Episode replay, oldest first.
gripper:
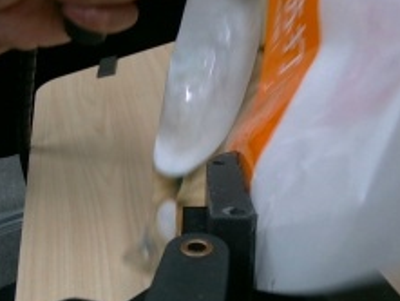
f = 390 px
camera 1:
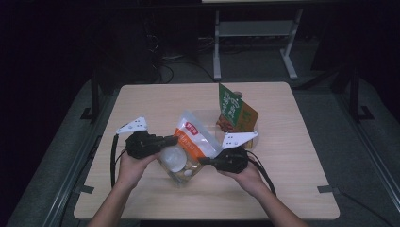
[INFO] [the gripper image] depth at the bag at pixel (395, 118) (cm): 6
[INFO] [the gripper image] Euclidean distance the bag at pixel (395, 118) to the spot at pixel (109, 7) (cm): 19
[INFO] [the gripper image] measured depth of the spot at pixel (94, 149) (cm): 34
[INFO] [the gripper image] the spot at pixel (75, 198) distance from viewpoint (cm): 30
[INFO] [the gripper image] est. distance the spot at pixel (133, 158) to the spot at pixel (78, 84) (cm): 17
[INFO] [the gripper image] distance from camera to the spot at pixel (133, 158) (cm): 32
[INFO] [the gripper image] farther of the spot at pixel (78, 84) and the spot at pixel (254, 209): spot at pixel (78, 84)
